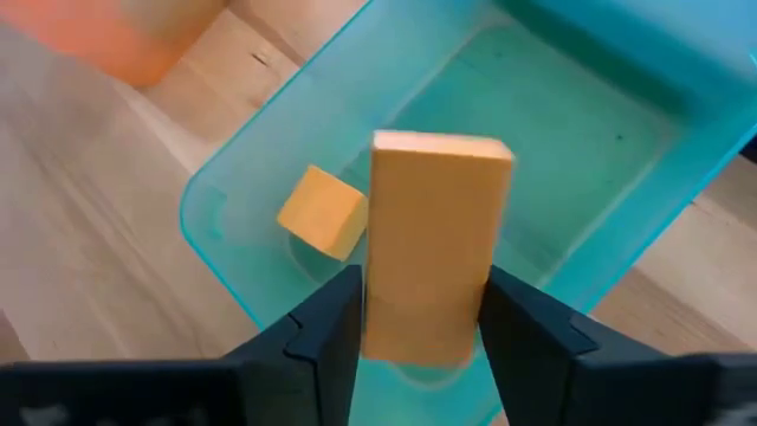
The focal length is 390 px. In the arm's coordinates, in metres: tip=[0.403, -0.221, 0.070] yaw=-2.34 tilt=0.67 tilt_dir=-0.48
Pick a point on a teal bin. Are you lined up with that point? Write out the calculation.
Teal bin: at (608, 83)
Going straight down, the gripper lands at: (422, 279)
Gap right in the picture ≈ 0.082 m
Gap up in the picture ≈ 0.099 m
Picture right, in the arm's axes = (cos(yaw), sin(yaw)) = (cos(-2.34), sin(-2.34)) = (-0.696, -0.718)
Picture up, in the arm's axes = (-sin(yaw), cos(yaw)) = (0.718, -0.696)
Move = gap right · picture right + gap up · picture up = 0.082 · (-0.696, -0.718) + 0.099 · (0.718, -0.696) = (0.014, -0.128) m
New position = tip + move = (0.403, -0.221) + (0.014, -0.128) = (0.417, -0.349) m
Distance to move = √(0.014² + (-0.128)²) = 0.129 m
Lined up (within 0.02 m)? 0.129 ≥ 0.02, so no
